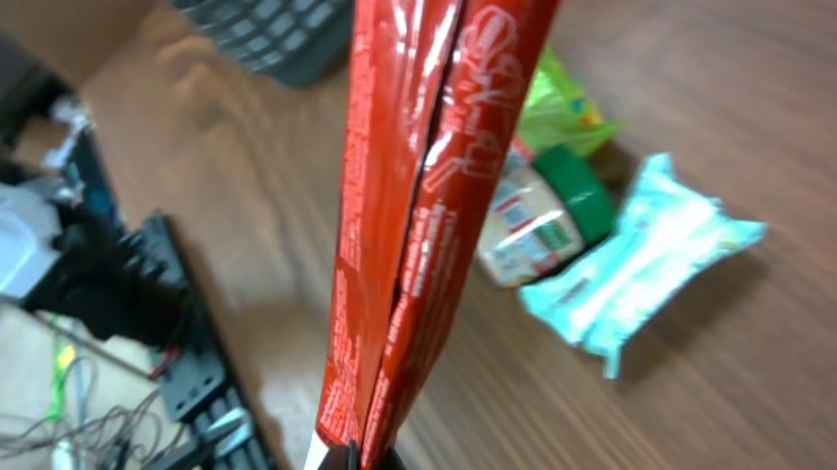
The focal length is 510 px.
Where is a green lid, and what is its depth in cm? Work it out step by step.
Pixel: (563, 167)
Edges: (549, 148), (607, 234)
Apparent span = √((607 − 549)² + (234 − 148)²) = 104 px
Actual span ≈ 6.4 cm
Depth = focal length × actual span ÷ apparent span = 510 × 6.4 ÷ 104 = 31.4 cm
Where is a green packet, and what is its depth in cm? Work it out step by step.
Pixel: (560, 117)
Edges: (525, 141), (582, 89)
Apparent span = √((582 − 525)² + (141 − 89)²) = 77 px
Actual span ≈ 5.8 cm
Depth = focal length × actual span ÷ apparent span = 510 × 5.8 ÷ 77 = 38.4 cm
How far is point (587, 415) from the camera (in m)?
0.316
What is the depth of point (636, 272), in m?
0.297
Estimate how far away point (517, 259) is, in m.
0.317
